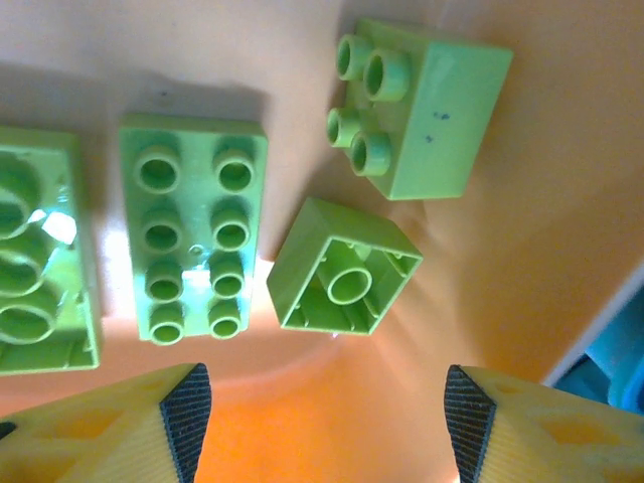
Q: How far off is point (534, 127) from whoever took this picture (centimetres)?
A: Around 8.3 centimeters.
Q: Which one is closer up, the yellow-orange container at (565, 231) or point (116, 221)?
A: The nearer one is the yellow-orange container at (565, 231).
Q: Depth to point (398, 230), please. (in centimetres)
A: That's 11.5 centimeters.
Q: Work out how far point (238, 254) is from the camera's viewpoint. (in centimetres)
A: That's 10.5 centimeters.
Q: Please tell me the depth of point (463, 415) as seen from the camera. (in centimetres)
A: Estimated at 8.2 centimeters.
